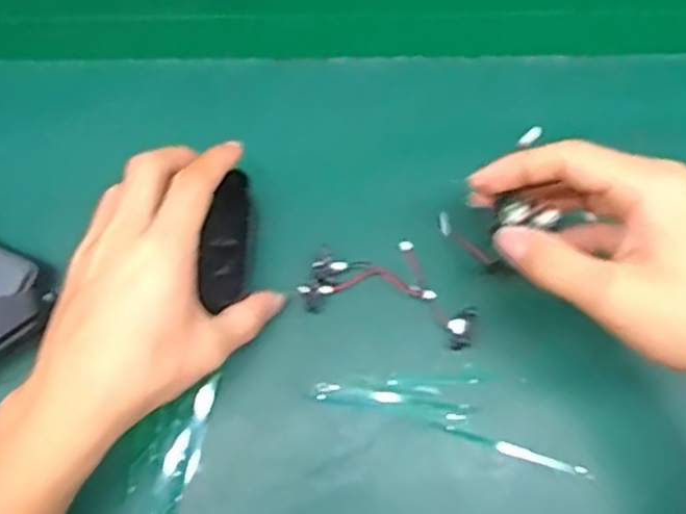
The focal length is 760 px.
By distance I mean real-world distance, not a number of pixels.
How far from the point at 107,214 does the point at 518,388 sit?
0.229 metres

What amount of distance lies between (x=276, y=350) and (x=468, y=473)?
0.119m

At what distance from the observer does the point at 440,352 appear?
0.409 meters

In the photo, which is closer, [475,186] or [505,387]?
[475,186]

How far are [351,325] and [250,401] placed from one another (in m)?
0.068

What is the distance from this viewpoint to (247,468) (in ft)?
1.293

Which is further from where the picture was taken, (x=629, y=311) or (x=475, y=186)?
(x=475, y=186)

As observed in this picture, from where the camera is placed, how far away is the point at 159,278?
33.3 centimetres

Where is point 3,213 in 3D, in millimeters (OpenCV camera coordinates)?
(-200, -25, 440)

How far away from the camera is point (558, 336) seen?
410 millimetres

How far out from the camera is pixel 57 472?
31.2 centimetres

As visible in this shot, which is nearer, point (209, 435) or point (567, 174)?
point (567, 174)

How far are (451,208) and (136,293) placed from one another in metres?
0.182

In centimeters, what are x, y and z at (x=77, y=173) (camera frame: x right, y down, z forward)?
(-15.9, -5.0, 44.7)

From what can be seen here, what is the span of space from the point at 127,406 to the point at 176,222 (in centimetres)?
8.5

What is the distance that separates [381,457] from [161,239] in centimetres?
16.1

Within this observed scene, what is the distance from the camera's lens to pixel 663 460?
389mm

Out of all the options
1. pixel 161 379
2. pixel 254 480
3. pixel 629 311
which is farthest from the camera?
pixel 254 480

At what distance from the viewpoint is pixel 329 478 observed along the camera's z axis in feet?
1.289

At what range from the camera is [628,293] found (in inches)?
11.80

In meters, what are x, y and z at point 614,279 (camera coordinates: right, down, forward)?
(0.108, 0.009, 0.303)

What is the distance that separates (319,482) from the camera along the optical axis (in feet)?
1.287

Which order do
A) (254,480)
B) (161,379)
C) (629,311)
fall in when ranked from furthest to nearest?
(254,480) → (161,379) → (629,311)
